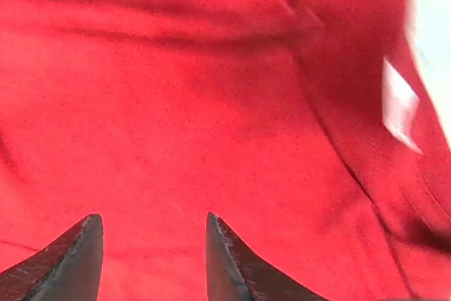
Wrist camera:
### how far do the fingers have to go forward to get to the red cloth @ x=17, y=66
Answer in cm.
8.6 centimeters

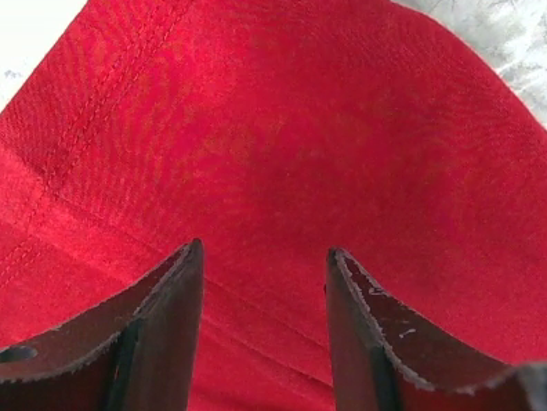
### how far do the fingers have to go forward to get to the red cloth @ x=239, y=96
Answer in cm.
4.9 centimeters

